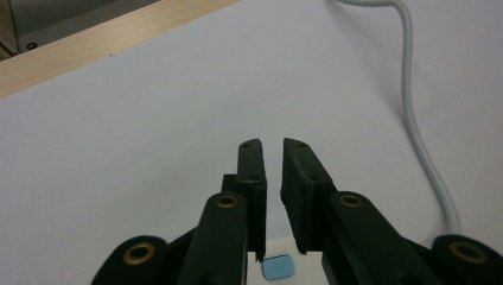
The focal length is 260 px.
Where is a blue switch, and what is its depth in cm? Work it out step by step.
Pixel: (278, 267)
Opposite edges: (262, 271), (293, 264)
Apparent size = √((293 − 262)² + (271 − 264)²) = 32 px
Actual size ≈ 1.9 cm
Distance from the camera = focal length × actual size ÷ apparent size = 260 × 1.9 ÷ 32 = 15.4 cm
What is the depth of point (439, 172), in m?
0.21
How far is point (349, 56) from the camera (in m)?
0.27
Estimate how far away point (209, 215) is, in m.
0.07
